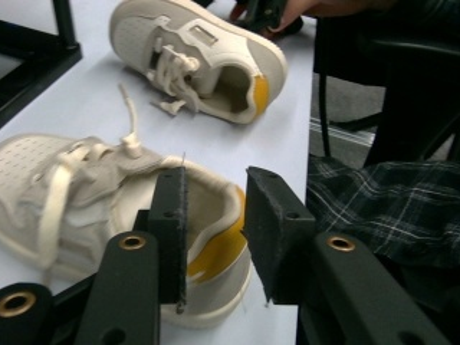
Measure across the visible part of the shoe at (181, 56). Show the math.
Physical size ≈ 15.5 cm
Edge pixels: (111, 21), (270, 102)
Size in pixels = sqrt((270 - 111)^2 + (102 - 21)^2) = 178 px
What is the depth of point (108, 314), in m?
0.05
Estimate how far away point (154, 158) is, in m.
0.13
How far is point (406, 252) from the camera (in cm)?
23.4
